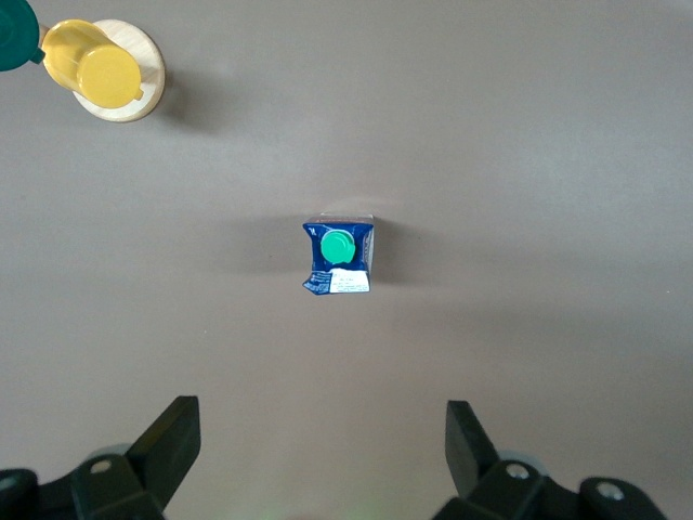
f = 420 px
Let's figure out how wide the yellow cup near (82, 60) is. Measure in centimetres. Reply in plain English. The yellow cup near (82, 60): about 6.7 centimetres.
Quick check: width of the green cap near (338, 246)? Measure in centimetres. Reply in plain English. Somewhere near 3.4 centimetres.
Find the depth of the yellow cup near (82, 60). Measure in centimetres. Reply in plain English. Approximately 42.2 centimetres.
